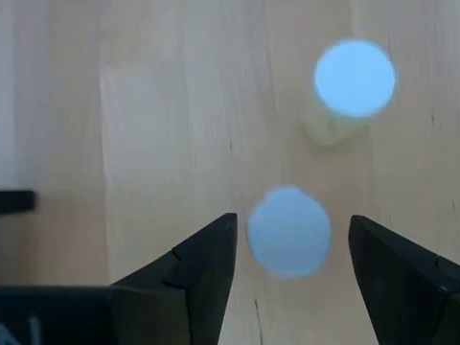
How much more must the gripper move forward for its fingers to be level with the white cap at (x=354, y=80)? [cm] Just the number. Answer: 0.7
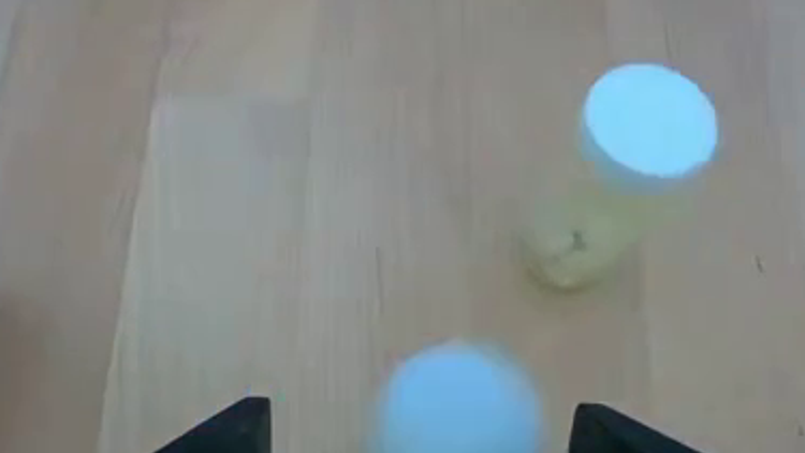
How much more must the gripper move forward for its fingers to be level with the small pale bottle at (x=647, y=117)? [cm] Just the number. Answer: 4.3
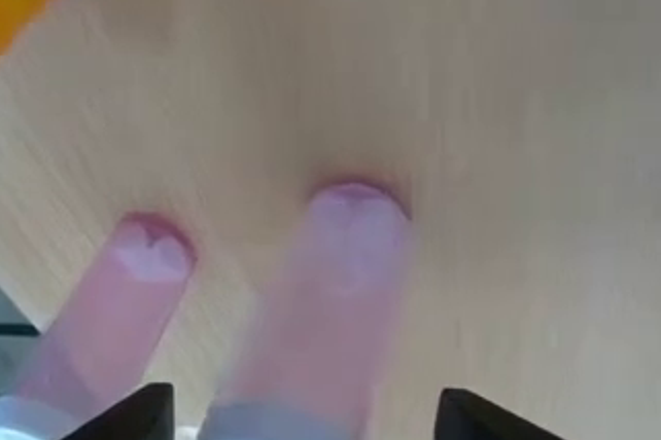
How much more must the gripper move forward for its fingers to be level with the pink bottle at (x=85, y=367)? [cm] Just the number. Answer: 3.1
